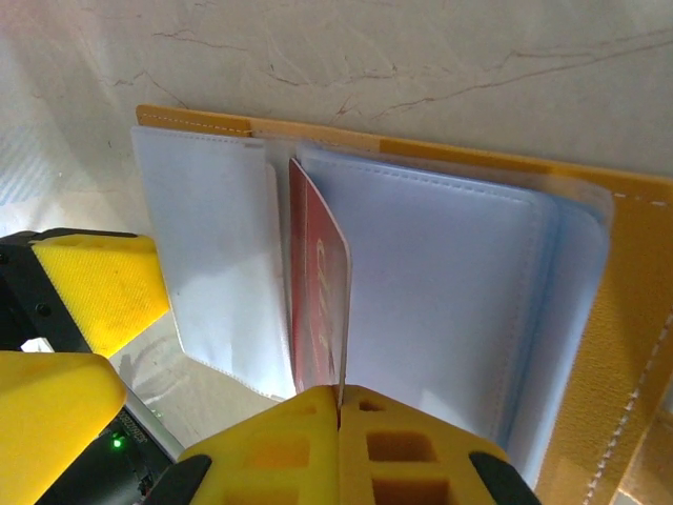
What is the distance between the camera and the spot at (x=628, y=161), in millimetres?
about 64mm
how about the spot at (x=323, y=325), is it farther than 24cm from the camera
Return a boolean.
false
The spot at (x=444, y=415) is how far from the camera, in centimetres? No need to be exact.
about 10cm
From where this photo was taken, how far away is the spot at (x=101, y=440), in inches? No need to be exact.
about 13in
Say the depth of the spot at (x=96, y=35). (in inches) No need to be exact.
about 6in
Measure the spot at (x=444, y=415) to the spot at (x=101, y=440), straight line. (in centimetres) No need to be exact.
about 33cm
